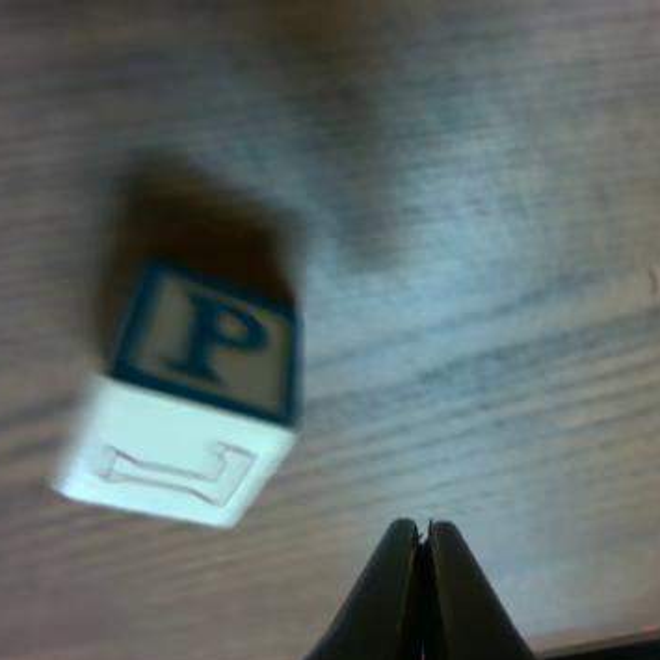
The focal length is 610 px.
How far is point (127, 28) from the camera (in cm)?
8.0
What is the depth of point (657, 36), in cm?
9.0
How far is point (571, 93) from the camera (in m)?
0.09
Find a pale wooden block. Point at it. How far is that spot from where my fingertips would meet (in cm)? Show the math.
Where the fingertips would meet: at (418, 553), depth ≈ 9.5 cm
Pale wooden block: at (184, 435), depth ≈ 9.0 cm
Forward = object depth − fingertip depth = 9.0 − 9.5 = -0.5 cm
Right of the fingertips ≈ -3.5 cm
Down from the fingertips ≈ -1.9 cm
Total distance = √(forward² + right² + down²) = √((-0.5)² + (-3.5)² + (-1.9)²) = 4.0 cm
